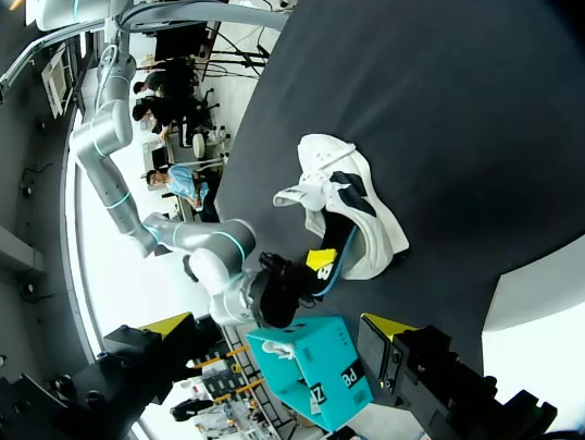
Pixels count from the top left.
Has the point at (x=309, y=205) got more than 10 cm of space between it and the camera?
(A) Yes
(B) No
A

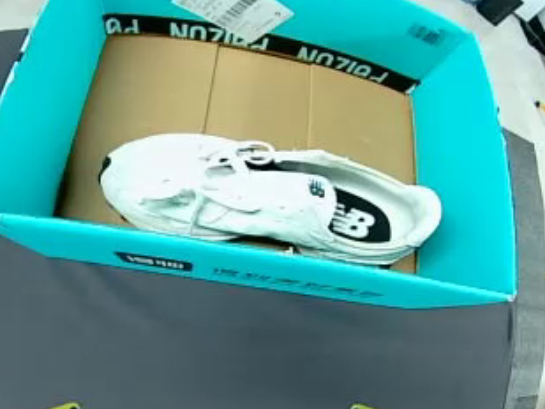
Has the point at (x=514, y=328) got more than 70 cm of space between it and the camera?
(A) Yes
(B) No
B

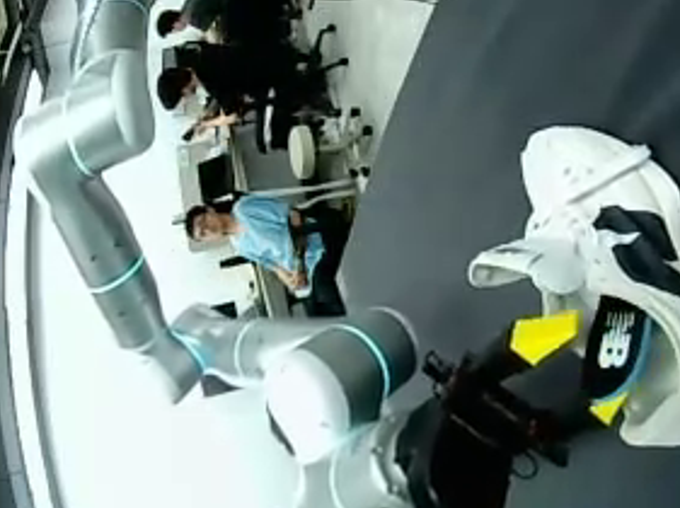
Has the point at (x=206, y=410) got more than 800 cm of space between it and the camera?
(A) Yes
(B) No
B

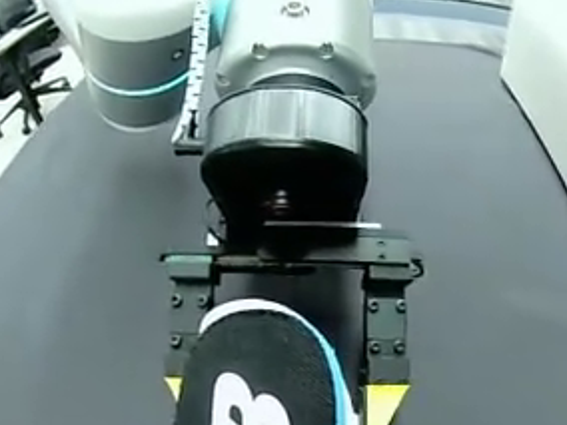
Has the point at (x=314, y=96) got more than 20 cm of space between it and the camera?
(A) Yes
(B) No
B

